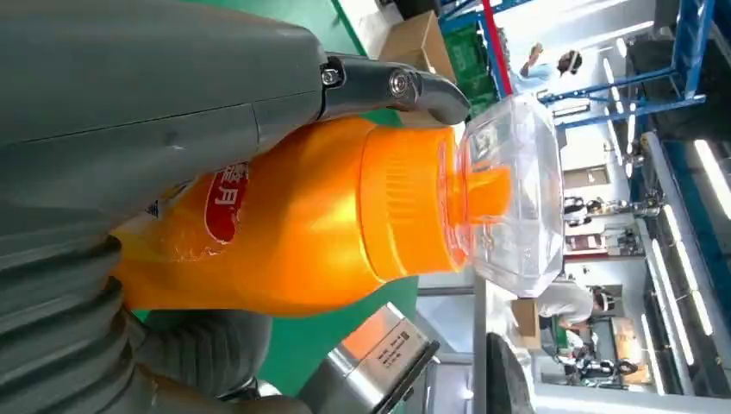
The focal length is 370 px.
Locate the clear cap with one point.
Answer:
(509, 194)

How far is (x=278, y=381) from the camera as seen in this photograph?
43.6 cm

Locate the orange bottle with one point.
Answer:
(294, 234)
